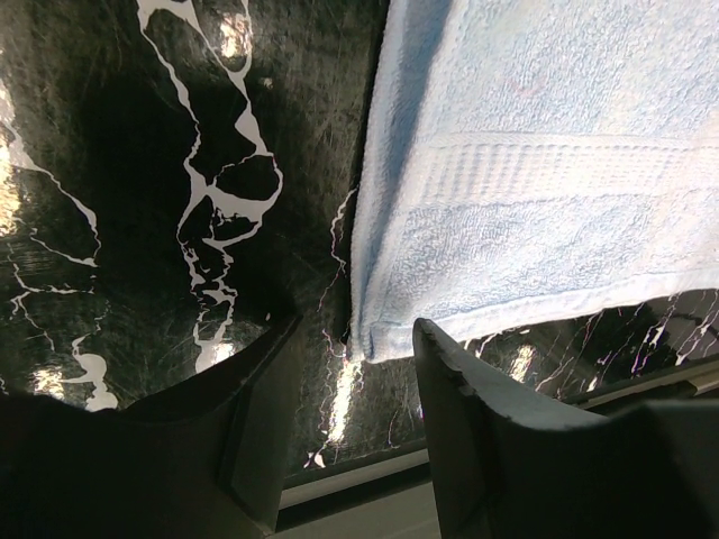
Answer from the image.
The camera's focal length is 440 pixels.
lens-to-spot at (80,314) distance (inches): 4.6
depth to the spot at (244,97) (inches): 4.2
the spot at (72,209) distance from lens (inches): 4.1
the spot at (691,462) or the spot at (116,233) in front: spot at (691,462)
the spot at (301,176) depth (inches): 4.9
the spot at (526,212) distance from viewpoint (inches): 6.5
3D distance between the spot at (526,212) and the spot at (72,209) (inches): 5.7
the spot at (80,314) → the spot at (116,233) length (inches): 1.0
